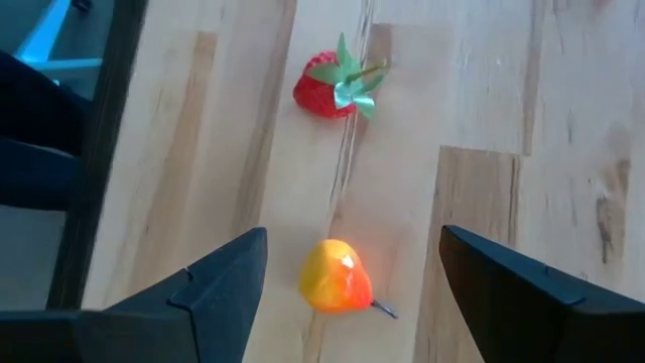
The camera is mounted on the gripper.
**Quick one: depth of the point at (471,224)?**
15.7 centimeters from the camera.

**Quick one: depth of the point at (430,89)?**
16.7 centimeters from the camera.

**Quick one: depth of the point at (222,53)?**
18.4 centimeters from the camera.

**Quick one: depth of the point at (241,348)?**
8.3 centimeters from the camera.

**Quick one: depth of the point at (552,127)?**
15.7 centimeters from the camera.

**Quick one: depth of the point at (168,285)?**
6.5 centimeters from the camera.

